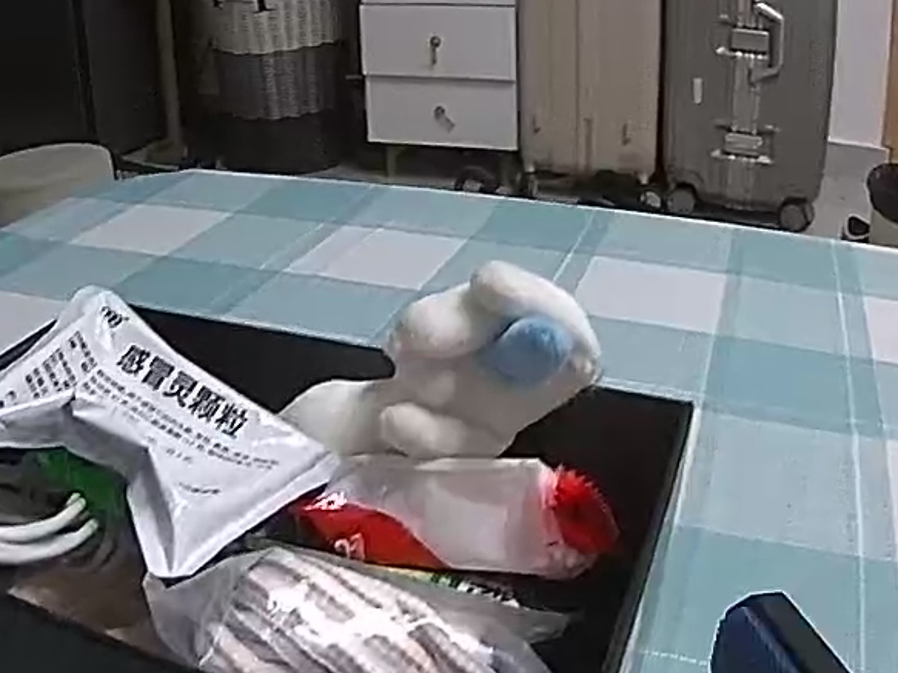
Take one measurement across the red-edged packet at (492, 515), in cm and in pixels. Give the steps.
Actual size ≈ 6.9 cm
Edges: (296, 504), (615, 522)
Apparent size = √((615 − 296)² + (522 − 504)²) = 320 px
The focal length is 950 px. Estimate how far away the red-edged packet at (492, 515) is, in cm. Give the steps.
Distance from the camera = focal length × actual size ÷ apparent size = 950 × 6.9 ÷ 320 = 20.5 cm
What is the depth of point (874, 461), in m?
0.307
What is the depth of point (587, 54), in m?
1.807
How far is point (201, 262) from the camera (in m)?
0.514
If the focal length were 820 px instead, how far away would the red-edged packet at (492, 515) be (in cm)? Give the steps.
Distance from the camera = focal length × actual size ÷ apparent size = 820 × 6.9 ÷ 320 = 17.7 cm
